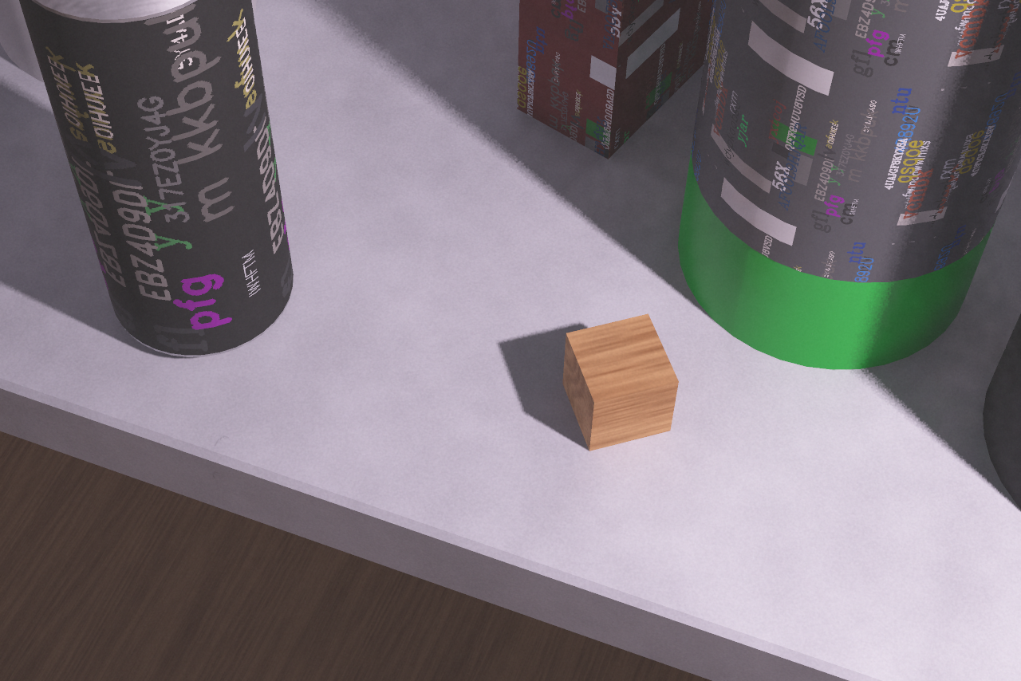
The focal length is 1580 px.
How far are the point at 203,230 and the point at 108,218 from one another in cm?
2.4

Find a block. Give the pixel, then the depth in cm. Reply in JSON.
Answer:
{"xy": [619, 382], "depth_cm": 42.2}

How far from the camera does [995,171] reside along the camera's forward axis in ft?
1.314

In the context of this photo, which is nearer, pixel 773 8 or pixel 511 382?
pixel 773 8

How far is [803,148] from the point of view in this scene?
0.391 meters

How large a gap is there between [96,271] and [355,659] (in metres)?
0.665

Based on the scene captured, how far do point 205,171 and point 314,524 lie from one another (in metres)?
0.108

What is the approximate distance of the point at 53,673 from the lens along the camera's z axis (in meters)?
1.083

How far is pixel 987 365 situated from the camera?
45.6cm

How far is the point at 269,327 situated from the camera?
1.493 feet

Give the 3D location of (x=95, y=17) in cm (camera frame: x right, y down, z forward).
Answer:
(-9.1, -7.1, 34.8)

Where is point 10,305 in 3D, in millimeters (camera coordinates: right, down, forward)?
(-147, -10, 464)

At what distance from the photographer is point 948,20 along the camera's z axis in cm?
34.9

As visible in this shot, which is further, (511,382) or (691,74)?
(691,74)

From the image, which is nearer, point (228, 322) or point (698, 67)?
point (228, 322)

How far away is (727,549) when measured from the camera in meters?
0.419

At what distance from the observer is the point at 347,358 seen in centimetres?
45.5

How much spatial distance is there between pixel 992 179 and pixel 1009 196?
0.098 meters
